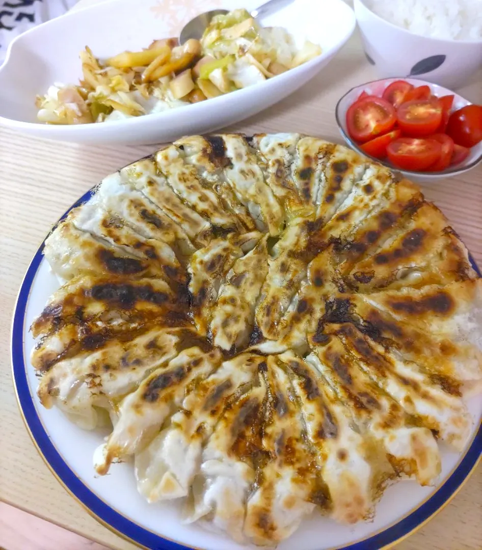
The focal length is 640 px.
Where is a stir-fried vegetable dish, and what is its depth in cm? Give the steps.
Position in the image: (174, 73)
Edge pixels: (40, 108), (315, 45)
Apparent size = sqrt((315 - 40)^2 + (108 - 45)^2) = 282 px
Physical size ≈ 20.5 cm
Distance = focal length * physical size / apparent size = 640 * 20.5 / 282 = 46.5 cm
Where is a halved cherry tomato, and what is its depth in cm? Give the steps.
Position in the image: (413, 153)
Edge pixels: (386, 153), (440, 152)
Apparent size = sqrt((440 - 386)^2 + (153 - 152)^2) = 54 px
Physical size ≈ 3.4 cm
Distance = focal length * physical size / apparent size = 640 * 3.4 / 54 = 40.3 cm
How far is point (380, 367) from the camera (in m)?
0.312
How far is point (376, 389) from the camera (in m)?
0.309
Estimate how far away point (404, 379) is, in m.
0.308
